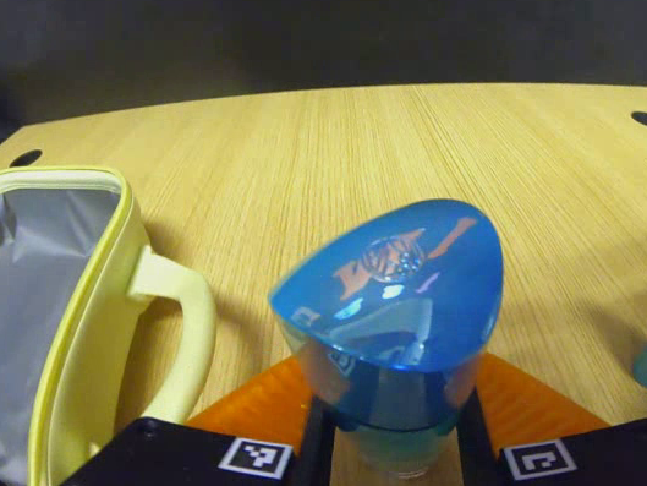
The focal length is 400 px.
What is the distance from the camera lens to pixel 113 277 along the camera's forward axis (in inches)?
7.45

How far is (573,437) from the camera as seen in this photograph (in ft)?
0.222

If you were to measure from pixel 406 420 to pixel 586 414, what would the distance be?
50 millimetres

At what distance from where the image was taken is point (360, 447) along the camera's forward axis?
0.118 m

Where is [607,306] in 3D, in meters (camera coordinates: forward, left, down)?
(0.188, -0.164, 0.052)

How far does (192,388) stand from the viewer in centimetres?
14.2

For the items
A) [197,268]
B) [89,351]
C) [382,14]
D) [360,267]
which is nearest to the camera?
[360,267]

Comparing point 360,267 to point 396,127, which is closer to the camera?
point 360,267

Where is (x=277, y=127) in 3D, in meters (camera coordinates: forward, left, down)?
(0.394, 0.052, -0.135)

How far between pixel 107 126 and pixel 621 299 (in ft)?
1.932

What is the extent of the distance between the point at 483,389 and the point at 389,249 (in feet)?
0.214

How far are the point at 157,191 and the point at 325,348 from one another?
1.024 ft

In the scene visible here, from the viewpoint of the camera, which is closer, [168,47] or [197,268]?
[197,268]

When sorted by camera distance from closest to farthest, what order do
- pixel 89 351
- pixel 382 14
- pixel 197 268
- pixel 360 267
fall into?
pixel 360 267, pixel 89 351, pixel 197 268, pixel 382 14

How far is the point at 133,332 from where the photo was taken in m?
0.226

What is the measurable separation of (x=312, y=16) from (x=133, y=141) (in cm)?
26.6

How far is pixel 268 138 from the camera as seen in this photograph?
37.9cm

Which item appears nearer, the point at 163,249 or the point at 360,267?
the point at 360,267

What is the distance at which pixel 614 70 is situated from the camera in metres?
0.385

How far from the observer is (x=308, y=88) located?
1.490 feet

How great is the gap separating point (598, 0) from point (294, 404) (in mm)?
562

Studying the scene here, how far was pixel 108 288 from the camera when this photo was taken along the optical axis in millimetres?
184

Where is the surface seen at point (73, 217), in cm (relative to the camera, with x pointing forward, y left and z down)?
(24.4, 18.3, -1.1)
